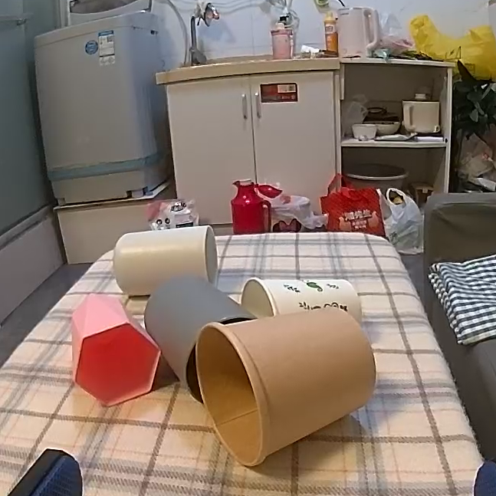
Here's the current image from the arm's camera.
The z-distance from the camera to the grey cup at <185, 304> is 34.1 cm.
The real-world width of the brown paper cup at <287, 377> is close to 7.2 cm.
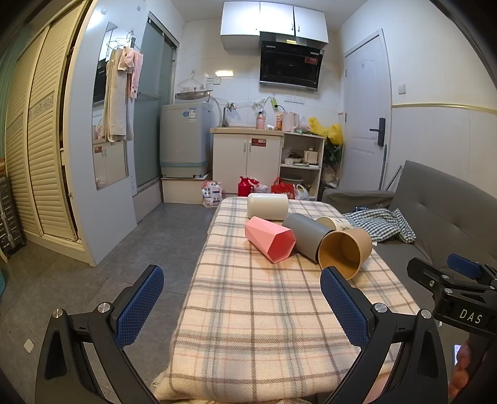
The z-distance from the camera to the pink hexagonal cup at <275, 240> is 32.3 cm.
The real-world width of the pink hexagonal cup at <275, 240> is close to 5.9 cm.
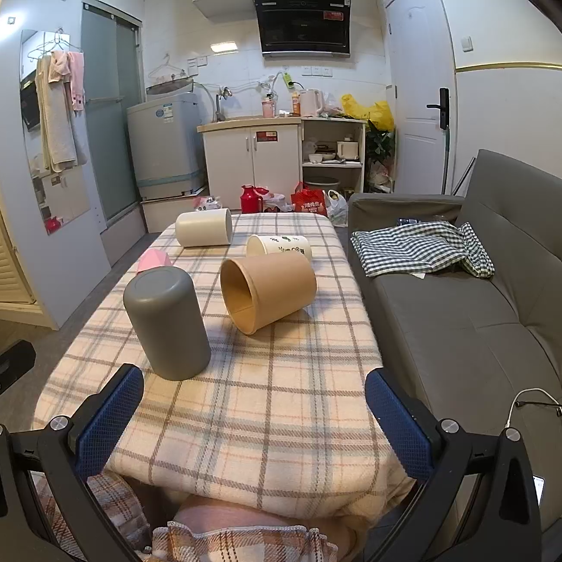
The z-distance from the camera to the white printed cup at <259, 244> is 36.4 cm.
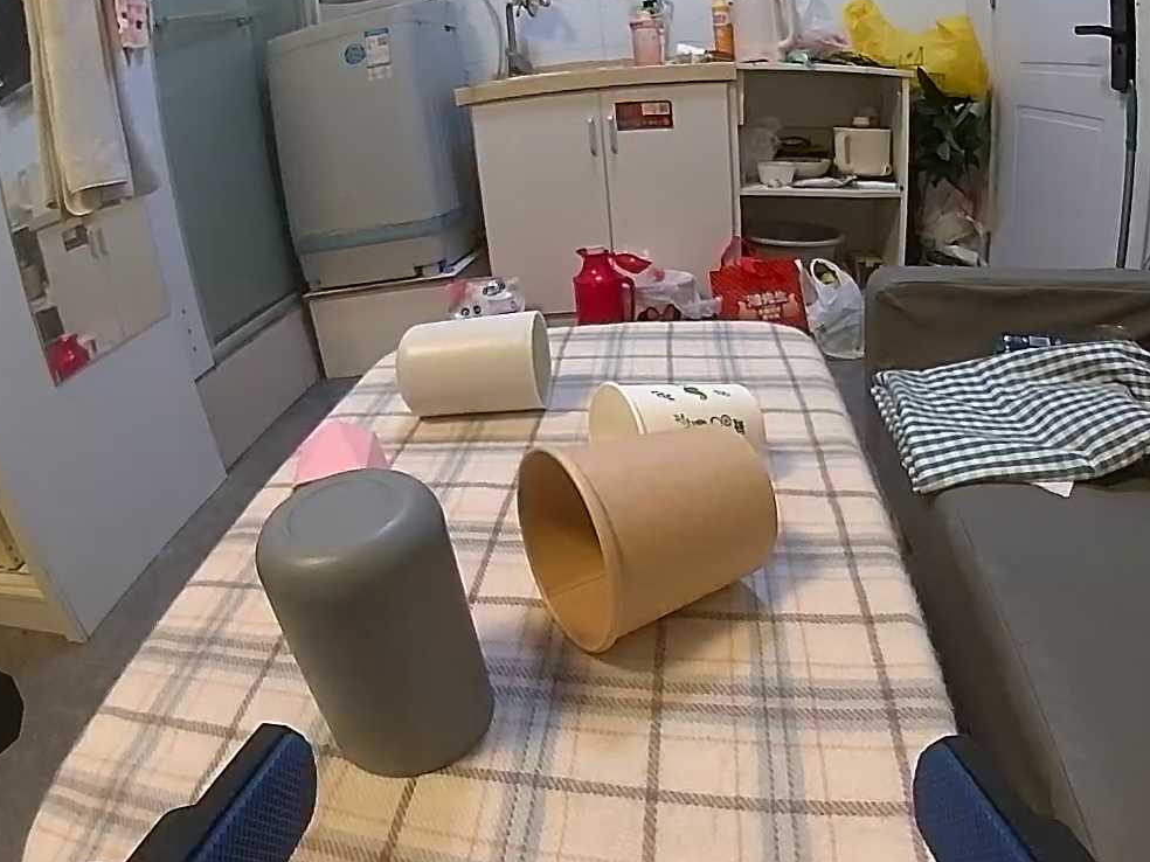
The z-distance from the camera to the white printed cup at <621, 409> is 36.6 cm.
